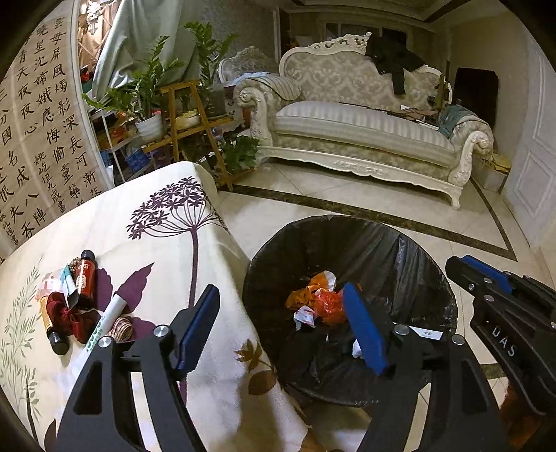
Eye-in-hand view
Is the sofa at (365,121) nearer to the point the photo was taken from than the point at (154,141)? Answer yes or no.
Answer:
No
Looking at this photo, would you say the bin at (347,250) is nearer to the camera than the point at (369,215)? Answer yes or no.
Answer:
Yes
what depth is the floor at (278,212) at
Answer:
121.6 cm
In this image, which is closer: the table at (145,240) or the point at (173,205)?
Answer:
The table at (145,240)
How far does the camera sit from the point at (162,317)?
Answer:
13.6 cm
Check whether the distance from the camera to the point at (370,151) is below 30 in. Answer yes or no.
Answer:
No
